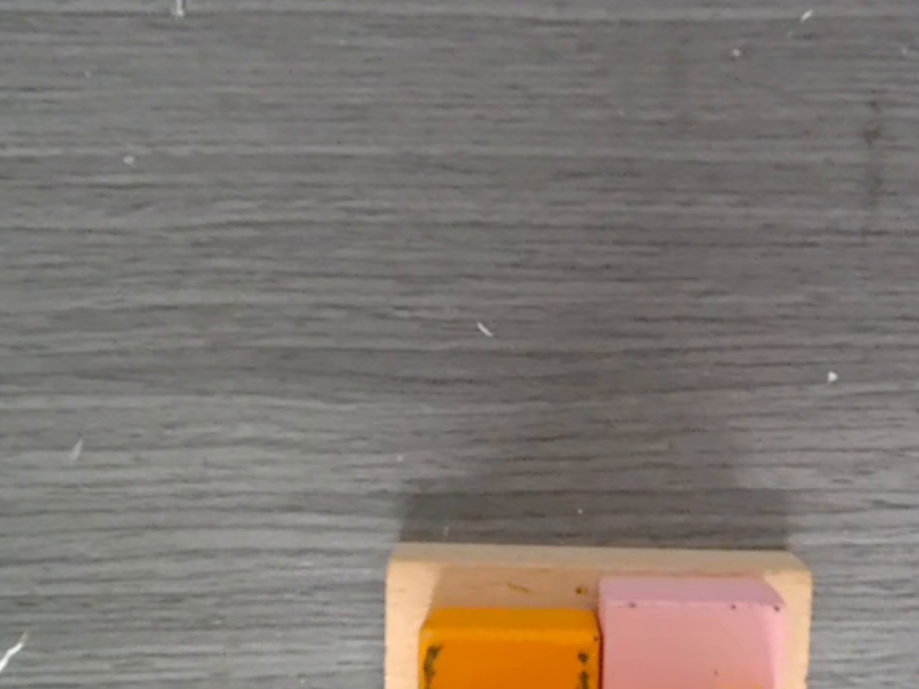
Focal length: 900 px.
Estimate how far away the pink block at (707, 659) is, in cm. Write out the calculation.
Actual size ≈ 2.8 cm
Edges: (601, 659), (777, 659)
Size in the image = 777 - 601 = 176 px
Distance = focal length * actual size / size in the image = 900 * 2.8 / 176 = 14.3 cm
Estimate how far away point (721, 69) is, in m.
0.166
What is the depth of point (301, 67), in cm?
16.2
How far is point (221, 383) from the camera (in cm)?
16.5
